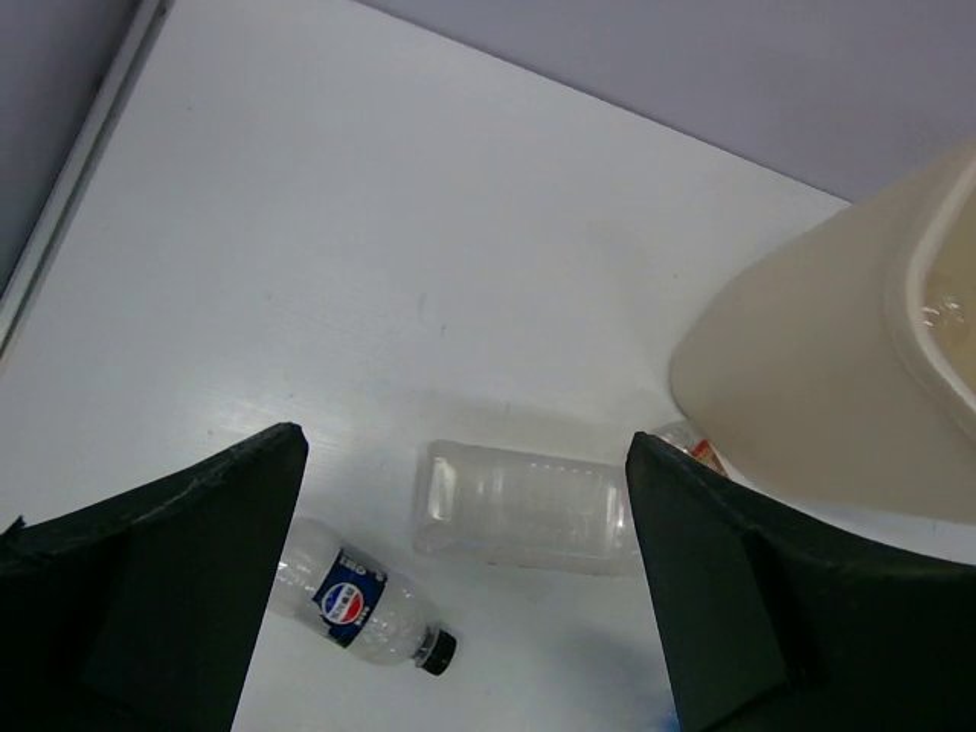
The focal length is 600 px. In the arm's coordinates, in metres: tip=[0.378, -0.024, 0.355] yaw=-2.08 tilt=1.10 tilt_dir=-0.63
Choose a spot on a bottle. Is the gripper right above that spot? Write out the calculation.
Bottle: at (330, 587)
Where the gripper would land: (381, 476)
Gap right in the picture: about -0.034 m
Gap up in the picture: about -0.076 m
Picture right, in the arm's axes = (cos(yaw), sin(yaw)) = (cos(-2.08), sin(-2.08)) = (-0.487, -0.873)
Picture up, in the arm's axes = (-sin(yaw), cos(yaw)) = (0.873, -0.487)
Move = gap right * picture right + gap up * picture up = -0.034 * (-0.487, -0.873) + (-0.076) * (0.873, -0.487) = (-0.050, 0.067) m
Target = tip + move = (0.378, -0.024) + (-0.050, 0.067) = (0.328, 0.043) m
Distance to move = sqrt((-0.050)^2 + 0.067^2) = 0.084 m
Lined up (within 0.02 m)? 0.084 >= 0.02, so no
